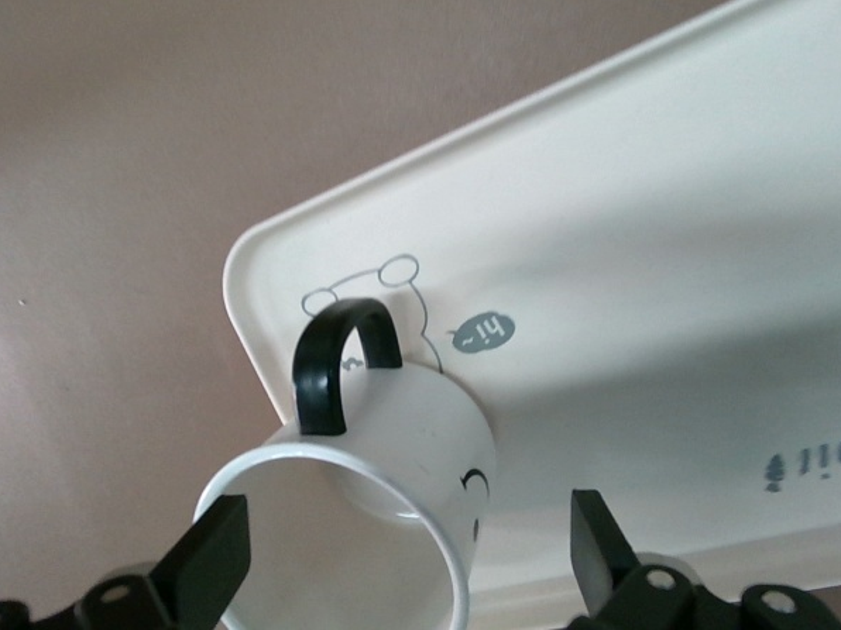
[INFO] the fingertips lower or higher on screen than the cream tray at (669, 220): lower
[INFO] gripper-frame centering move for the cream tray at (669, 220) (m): right: 0.093 / up: 0.087
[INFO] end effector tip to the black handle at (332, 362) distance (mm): 50
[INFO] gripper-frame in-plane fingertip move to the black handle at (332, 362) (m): left: 0.026 / up: 0.041
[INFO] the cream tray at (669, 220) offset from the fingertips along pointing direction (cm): 4.6
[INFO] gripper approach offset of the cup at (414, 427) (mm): 26
